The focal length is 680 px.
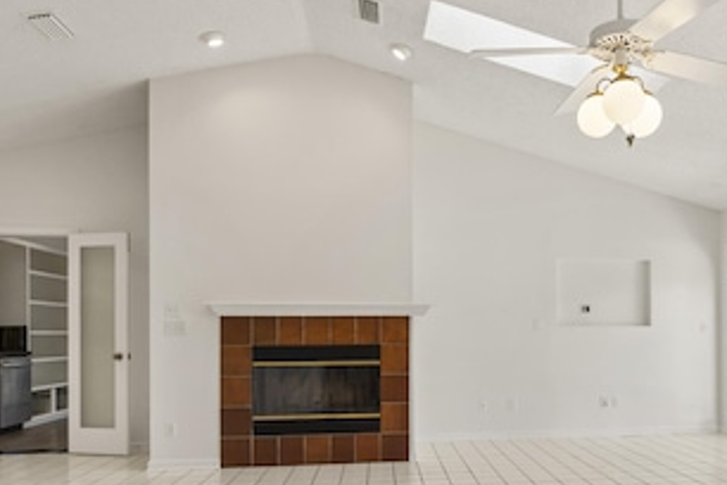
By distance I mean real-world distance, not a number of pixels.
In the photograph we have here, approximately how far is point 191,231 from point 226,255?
0.36 m

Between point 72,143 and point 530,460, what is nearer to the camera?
point 530,460

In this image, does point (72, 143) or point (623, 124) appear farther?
point (72, 143)

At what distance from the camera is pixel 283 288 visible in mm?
6142

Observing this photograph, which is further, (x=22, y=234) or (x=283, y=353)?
(x=22, y=234)

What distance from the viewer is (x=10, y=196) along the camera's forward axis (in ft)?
23.7

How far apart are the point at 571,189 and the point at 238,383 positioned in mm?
4056

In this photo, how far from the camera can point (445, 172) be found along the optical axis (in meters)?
7.35

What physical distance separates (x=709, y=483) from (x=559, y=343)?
262 centimetres

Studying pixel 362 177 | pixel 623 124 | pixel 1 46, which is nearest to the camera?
pixel 623 124

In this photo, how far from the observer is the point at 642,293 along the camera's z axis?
731cm

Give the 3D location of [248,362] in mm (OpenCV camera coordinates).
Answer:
(-949, 1059, 6002)

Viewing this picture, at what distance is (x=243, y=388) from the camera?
599 cm

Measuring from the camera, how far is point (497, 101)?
6.17 m

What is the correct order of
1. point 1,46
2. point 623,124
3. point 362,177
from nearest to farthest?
point 623,124, point 1,46, point 362,177

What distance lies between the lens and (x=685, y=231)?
7.31 m

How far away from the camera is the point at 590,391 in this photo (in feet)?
23.1

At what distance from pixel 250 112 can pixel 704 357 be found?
543 cm

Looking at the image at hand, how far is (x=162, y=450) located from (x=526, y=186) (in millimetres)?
4433

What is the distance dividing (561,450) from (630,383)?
4.73ft

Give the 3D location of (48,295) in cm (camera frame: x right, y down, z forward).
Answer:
(-390, 75, 942)

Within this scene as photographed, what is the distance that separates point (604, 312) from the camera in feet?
23.8

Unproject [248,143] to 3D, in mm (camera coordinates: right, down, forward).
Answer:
(-940, -819, 6292)
